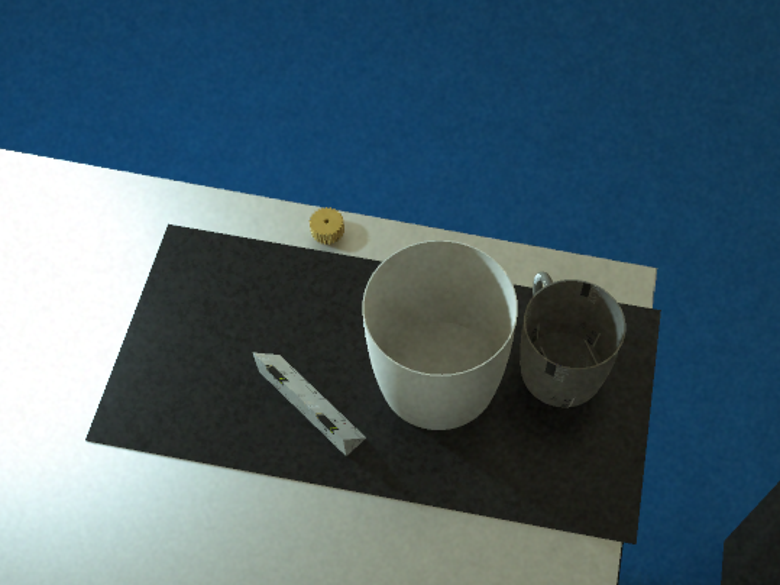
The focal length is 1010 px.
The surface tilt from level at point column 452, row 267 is 89°.
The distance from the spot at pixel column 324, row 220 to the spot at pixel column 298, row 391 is 21cm.
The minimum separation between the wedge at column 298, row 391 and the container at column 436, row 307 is 4cm.
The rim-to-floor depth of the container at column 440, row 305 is 14cm.
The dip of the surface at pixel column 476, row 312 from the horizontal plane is 84°.
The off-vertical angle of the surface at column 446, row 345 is 90°.
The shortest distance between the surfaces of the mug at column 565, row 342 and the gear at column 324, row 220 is 22cm.
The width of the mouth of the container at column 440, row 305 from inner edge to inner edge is 14cm.
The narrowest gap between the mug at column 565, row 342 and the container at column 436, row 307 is 1cm.
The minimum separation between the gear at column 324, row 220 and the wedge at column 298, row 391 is 14cm.
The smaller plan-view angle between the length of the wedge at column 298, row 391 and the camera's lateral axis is 46°.
